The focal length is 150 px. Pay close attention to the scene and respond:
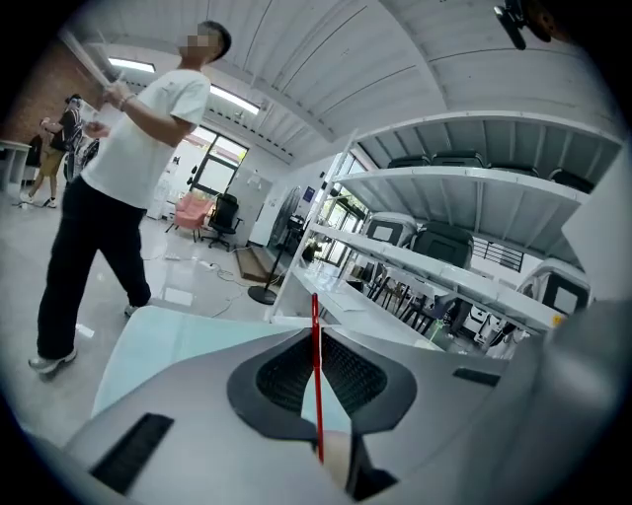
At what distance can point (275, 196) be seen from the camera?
3.753m

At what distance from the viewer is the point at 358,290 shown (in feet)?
8.580

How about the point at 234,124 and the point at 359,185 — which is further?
the point at 234,124

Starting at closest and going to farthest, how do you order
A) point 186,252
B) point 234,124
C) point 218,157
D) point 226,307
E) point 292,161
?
point 226,307
point 186,252
point 234,124
point 218,157
point 292,161

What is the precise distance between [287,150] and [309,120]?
1.724 metres

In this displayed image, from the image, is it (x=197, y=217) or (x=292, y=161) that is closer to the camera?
(x=197, y=217)

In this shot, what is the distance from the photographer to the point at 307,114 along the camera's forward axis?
1.976 meters

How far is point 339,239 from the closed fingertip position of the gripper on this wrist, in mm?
802

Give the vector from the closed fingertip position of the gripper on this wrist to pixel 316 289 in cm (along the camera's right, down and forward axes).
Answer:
(-0.7, 16.7, 78.2)

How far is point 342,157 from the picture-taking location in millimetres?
1127

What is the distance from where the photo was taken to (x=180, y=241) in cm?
207.8

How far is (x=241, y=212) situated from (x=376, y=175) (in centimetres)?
324.7

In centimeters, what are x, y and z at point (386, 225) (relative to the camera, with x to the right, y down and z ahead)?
(42.0, -16.9, 83.6)

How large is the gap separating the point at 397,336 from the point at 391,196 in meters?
0.919

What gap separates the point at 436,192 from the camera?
668 mm

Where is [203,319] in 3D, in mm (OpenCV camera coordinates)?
(-265, 155, 286)

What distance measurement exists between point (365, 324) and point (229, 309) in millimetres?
1307

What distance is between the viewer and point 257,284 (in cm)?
209.9

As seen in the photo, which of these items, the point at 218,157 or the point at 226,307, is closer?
the point at 226,307

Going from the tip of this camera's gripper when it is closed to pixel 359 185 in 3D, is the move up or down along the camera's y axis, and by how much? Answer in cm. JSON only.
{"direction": "up", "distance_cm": 56.1}

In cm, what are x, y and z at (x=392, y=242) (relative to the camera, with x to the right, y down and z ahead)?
(42.3, -6.3, 77.5)

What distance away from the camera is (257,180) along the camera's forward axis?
3.200 m

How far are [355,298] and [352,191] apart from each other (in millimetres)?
873

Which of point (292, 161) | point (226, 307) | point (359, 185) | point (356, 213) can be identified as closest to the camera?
point (359, 185)

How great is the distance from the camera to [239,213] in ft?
10.477

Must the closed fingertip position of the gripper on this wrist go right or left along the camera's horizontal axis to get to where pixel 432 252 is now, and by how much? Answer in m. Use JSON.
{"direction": "right", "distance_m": 0.553}

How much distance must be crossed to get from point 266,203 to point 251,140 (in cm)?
168.6
